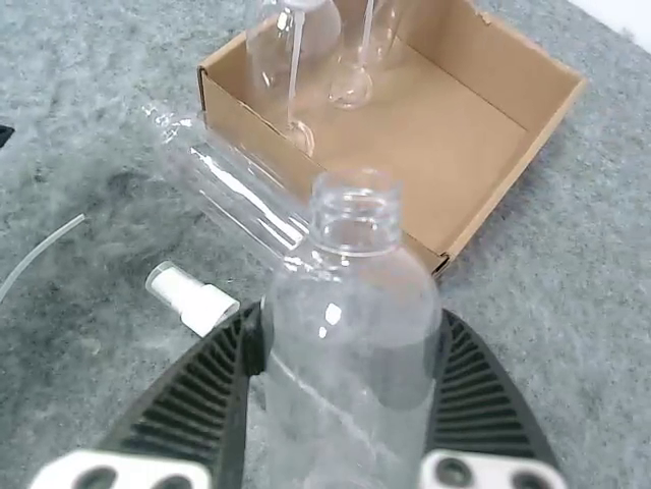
Figure out the depth difference between pixel [19, 232] and the closer pixel [213, 362]
(in inches) Return JSON.
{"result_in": 4.9}
Please give distance of pixel [466, 158] from pixel [19, 232]. (in inches) Return JSON.
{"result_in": 10.1}
What's the z-distance of pixel [453, 462] from the camera in inches? Return JSON.
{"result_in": 2.9}
At what distance from the camera does pixel [214, 167] appear in inches? Return JSON.
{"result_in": 10.3}
Say whether pixel [403, 346] is located less than 7 in from the camera that shot this. Return JSON.
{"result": true}
How far from the camera would you say pixel [129, 235] is in inches? Return JSON.
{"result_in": 9.4}
Estimate how far from the lens pixel [466, 158] is. (in inches) Return JSON.
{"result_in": 11.7}
